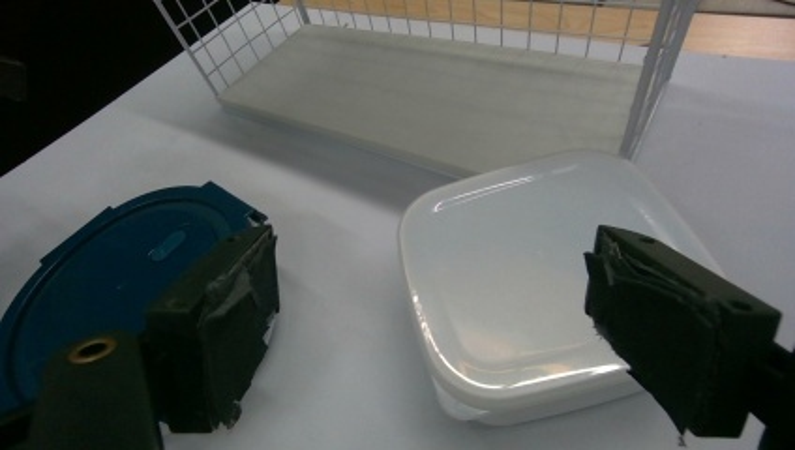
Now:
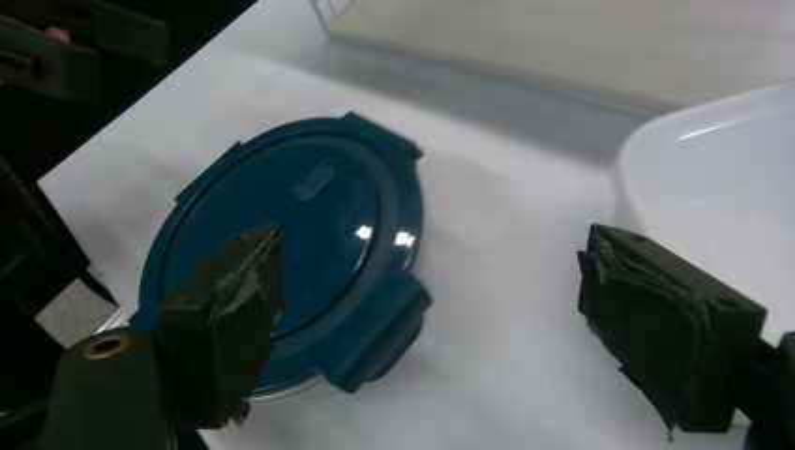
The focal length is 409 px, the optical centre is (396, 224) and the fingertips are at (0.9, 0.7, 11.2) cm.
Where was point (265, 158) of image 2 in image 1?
[128, 223]
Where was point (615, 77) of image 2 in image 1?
[439, 150]
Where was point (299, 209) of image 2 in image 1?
[152, 268]
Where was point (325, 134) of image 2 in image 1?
[184, 201]
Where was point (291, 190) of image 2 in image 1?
[147, 251]
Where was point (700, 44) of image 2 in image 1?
[499, 125]
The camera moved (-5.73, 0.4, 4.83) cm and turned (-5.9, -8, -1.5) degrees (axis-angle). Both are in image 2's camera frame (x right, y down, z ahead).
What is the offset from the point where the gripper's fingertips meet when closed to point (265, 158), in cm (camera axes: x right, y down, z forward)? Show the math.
Match in image 1: (128, 223)
Lens distortion: small
Without the rotation = (128, 223) rotated by (5.9, 8, 1.5) degrees = (203, 177)
Parallax in x = 203 - 265 = -62 px
Pixels from centre = 203 - 396 = -193 px
Depth = (focal length × move right - pixels from centre × move ahead) / parallax = (409 × (-5.73) - (-193) × 4.83) / (-62) = (-2343.57 - (-932.19)) / (-62) = -1411.38 / (-62) = 22.8 cm
Right of the camera = (x - centre x) × depth / focal length = (265 - 396) × 22.8 / 409 = -7.3 cm
Down from the camera = (y - centre y) × depth / focal length = (158 - 224) × 22.8 / 409 = -3.7 cm
Offset = (right, down, depth) - fingertips = (-7.3, -3.7, 22.8) - (0.9, 0.7, 11.2) = (-8.2, -4.4, 11.6) cm
Between the fingers? no
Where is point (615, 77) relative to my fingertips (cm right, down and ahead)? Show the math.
Match in image 1: (439, 150)
Lens distortion: small
Without the rotation = (439, 150) rotated by (5.9, 8, 1.5) degrees = (502, 105)
Parallax in x = 502 - 615 = -113 px
Pixels from centre = 502 - 396 = 106 px
Depth = (focal length × move right - pixels from centre × move ahead) / parallax = (409 × (-5.73) - 106 × 4.83) / (-113) = (-2343.57 - 511.98) / (-113) = -2855.55 / (-113) = 25.3 cm
Right of the camera = (x - centre x) × depth / focal length = (615 - 396) × 25.3 / 409 = 13.5 cm
Down from the camera = (y - centre y) × depth / focal length = (77 - 224) × 25.3 / 409 = -9.1 cm
Offset = (right, down, depth) - fingertips = (13.5, -9.1, 25.3) - (0.9, 0.7, 11.2) = (12.6, -9.8, 14.1) cm
Between the fingers? no
